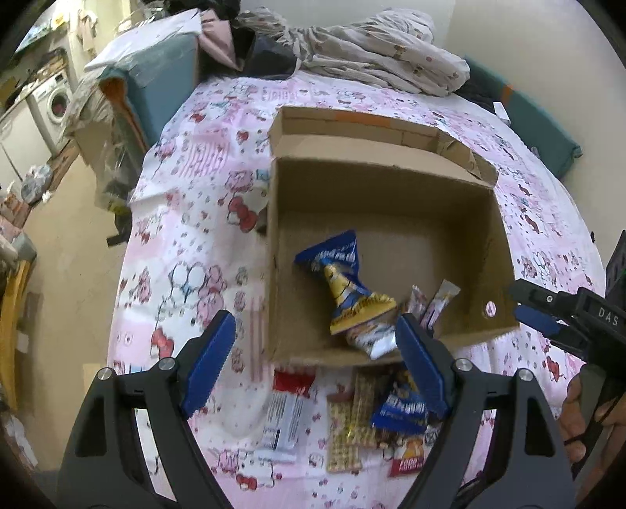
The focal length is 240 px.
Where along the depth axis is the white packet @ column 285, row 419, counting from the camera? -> ~20.0 cm
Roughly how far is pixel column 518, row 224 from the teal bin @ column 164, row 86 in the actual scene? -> ~85.0 cm
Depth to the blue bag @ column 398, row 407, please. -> ~19.1 cm
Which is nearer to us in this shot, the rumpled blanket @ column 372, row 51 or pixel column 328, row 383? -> Pixel column 328, row 383
